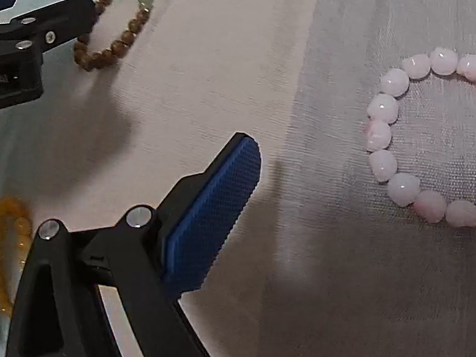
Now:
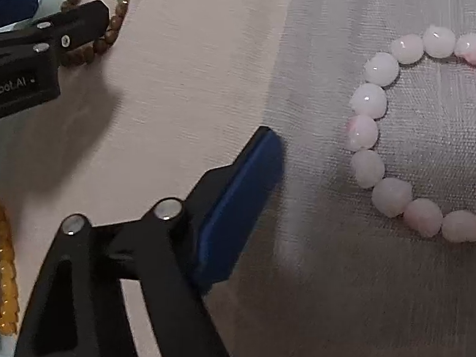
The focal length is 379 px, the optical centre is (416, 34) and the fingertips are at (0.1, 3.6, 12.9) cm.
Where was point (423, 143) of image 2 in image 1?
[429, 145]
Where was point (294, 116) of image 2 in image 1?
[317, 121]
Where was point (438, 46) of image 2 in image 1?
[443, 64]
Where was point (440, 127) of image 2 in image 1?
[444, 131]
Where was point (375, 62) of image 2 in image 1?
[389, 76]
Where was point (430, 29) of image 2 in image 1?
[436, 50]
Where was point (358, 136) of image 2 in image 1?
[375, 138]
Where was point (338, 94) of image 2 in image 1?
[356, 103]
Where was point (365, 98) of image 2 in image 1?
[380, 107]
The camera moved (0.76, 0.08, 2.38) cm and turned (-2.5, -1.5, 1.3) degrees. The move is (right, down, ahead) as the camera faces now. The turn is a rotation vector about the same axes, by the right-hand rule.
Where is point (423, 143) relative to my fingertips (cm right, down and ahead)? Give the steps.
Same point in image 1: (429, 145)
Lens distortion: small
With the camera's turn undone = (429, 145) rotated by (2.5, 1.5, -1.3) degrees = (441, 127)
Shift in x = 441 - 423 = 18 px
Pixels from centre = 441 - 416 = 25 px
Depth = (focal length * move right - pixels from centre * move ahead) / shift = (379 * 0.76 - 25 * 2.38) / 18 = (288.04 - 59.5) / 18 = 228.54 / 18 = 12.7 cm
Right of the camera: about 0.3 cm
Down from the camera: about 3.8 cm
Offset = (right, down, depth) - fingertips = (0.3, 3.8, 12.7) - (0.1, 3.6, 12.9) = (0.2, 0.2, -0.2) cm
Between the fingers? yes
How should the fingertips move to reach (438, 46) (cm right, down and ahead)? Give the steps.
Same point in image 1: (443, 64)
Lens distortion: small
With the camera's turn undone = (443, 64) rotated by (2.5, 1.5, -1.3) degrees = (453, 47)
Shift in x = 453 - 438 = 15 px
Pixels from centre = 453 - 416 = 37 px
Depth = (focal length * move right - pixels from centre * move ahead) / shift = (379 * 0.76 - 37 * 2.38) / 15 = (288.04 - 88.06) / 15 = 199.98 / 15 = 13.3 cm
Right of the camera = (x - centre x) * depth / focal length = (438 - 416) * 13.3 / 379 = 0.8 cm
Down from the camera = (y - centre y) * depth / focal length = (46 - 34) * 13.3 / 379 = 0.4 cm
Offset = (right, down, depth) - fingertips = (0.8, 0.4, 13.3) - (0.1, 3.6, 12.9) = (0.7, -3.2, 0.4) cm
Between the fingers? no
